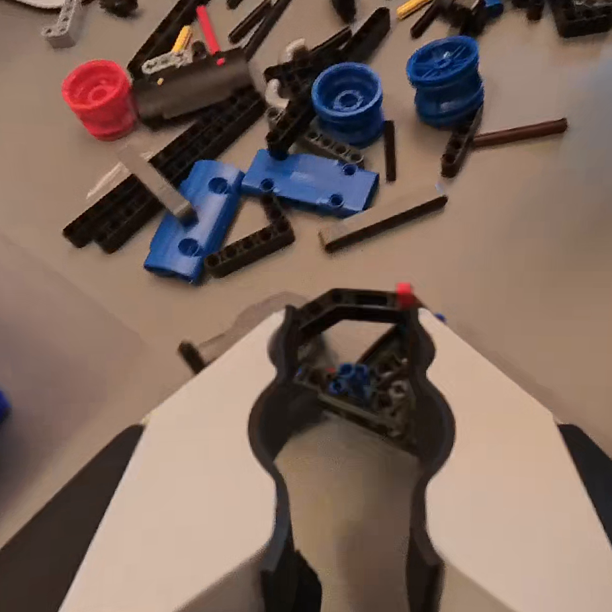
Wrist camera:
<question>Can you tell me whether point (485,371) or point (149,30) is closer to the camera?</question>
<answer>point (485,371)</answer>
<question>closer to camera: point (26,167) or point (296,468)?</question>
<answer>point (296,468)</answer>
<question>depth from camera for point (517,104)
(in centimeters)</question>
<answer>24.4</answer>
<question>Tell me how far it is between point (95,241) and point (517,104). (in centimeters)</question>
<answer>19.6</answer>
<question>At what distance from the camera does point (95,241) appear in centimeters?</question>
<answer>24.5</answer>
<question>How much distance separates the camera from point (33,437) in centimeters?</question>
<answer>21.4</answer>
